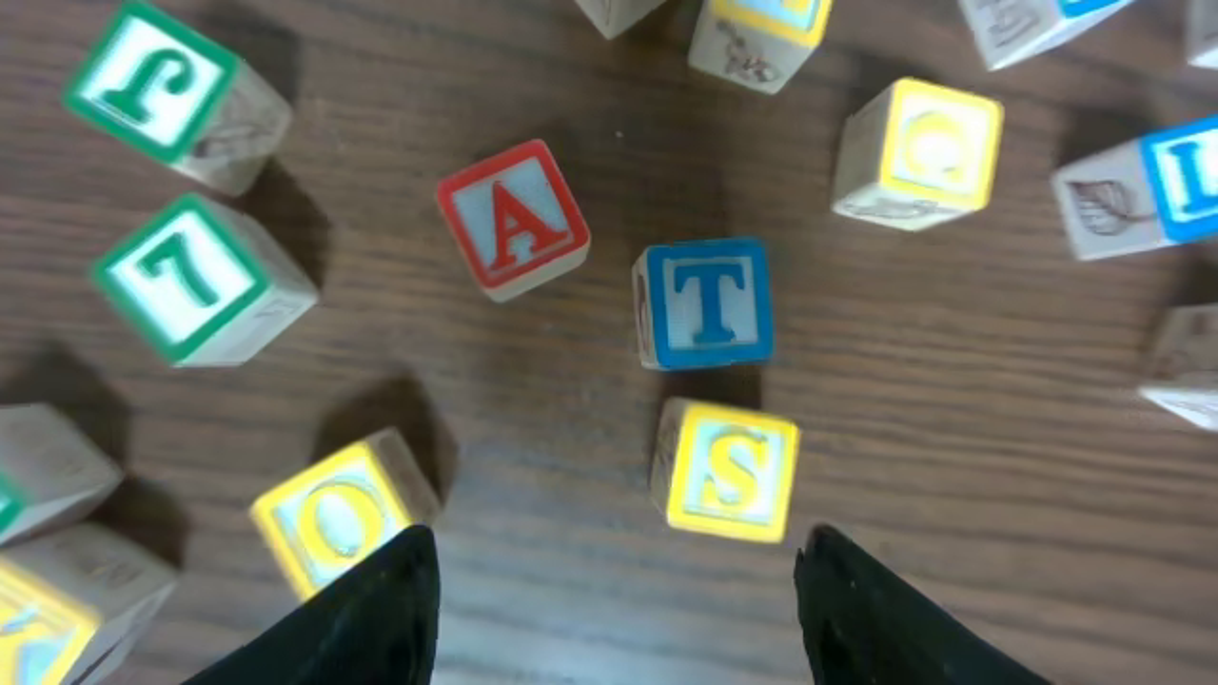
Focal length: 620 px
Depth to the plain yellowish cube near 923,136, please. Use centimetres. 16 cm
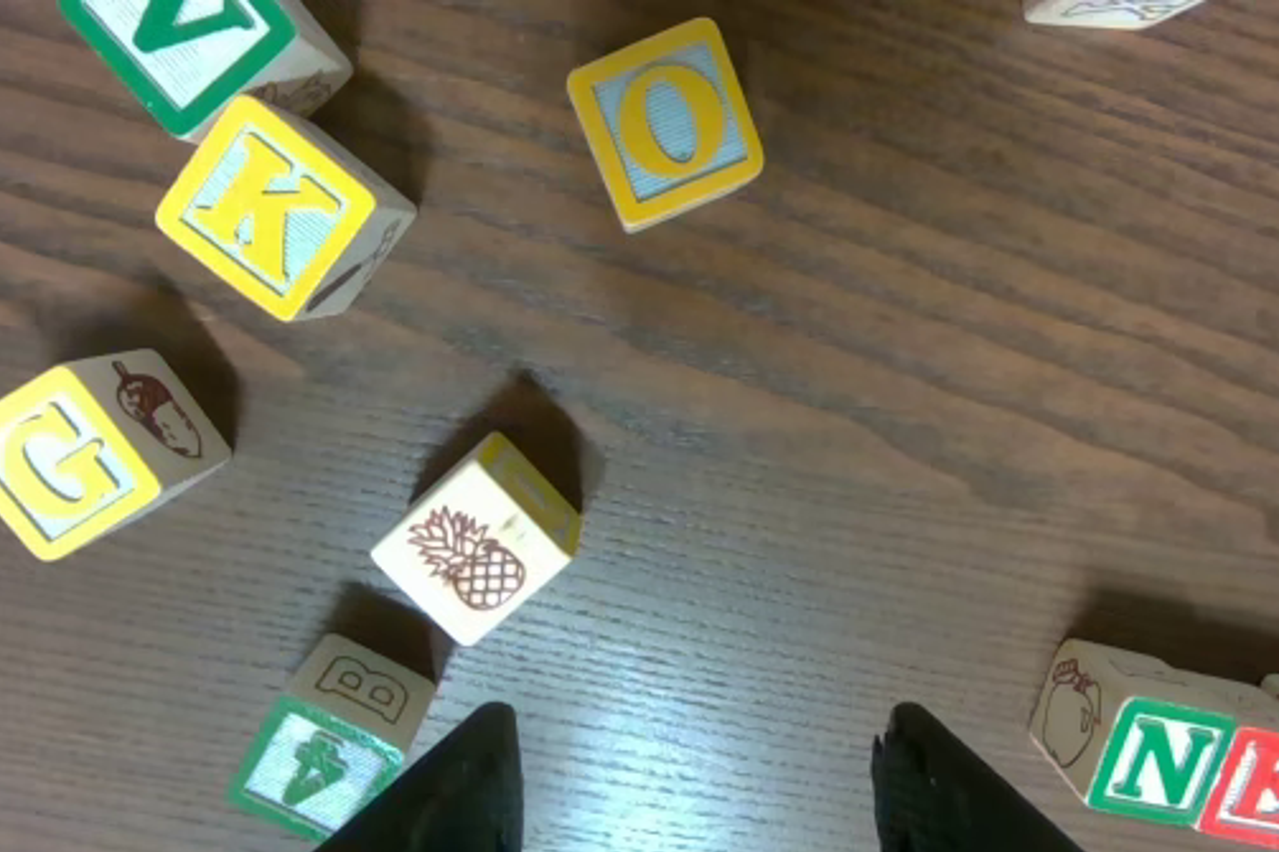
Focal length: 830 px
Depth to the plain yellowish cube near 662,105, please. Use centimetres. 15 cm
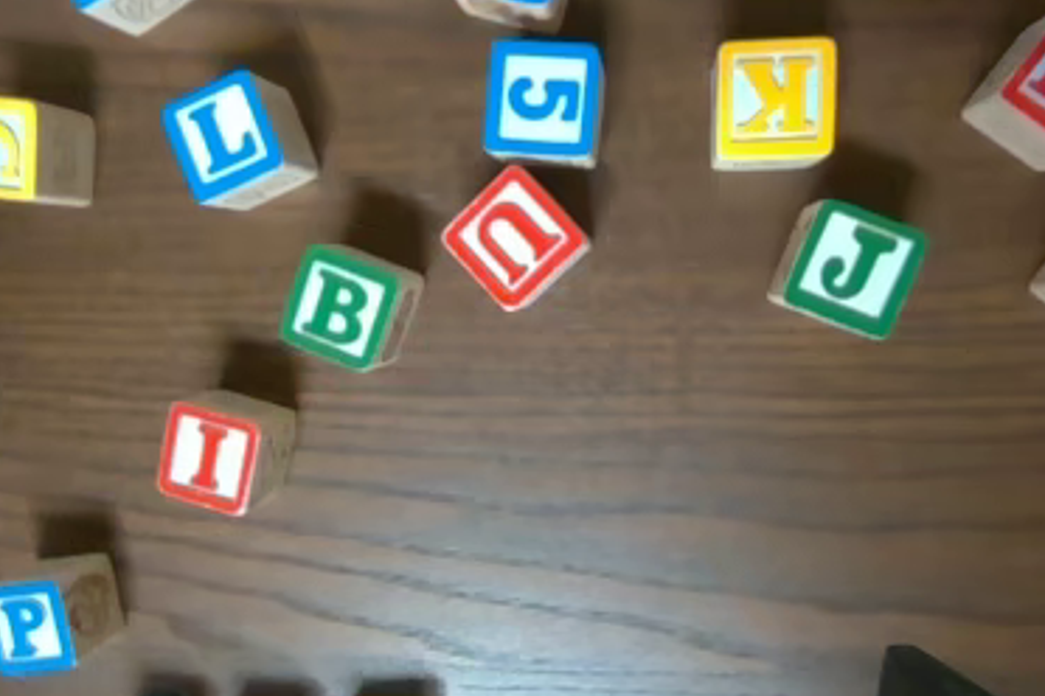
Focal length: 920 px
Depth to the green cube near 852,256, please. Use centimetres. 24 cm
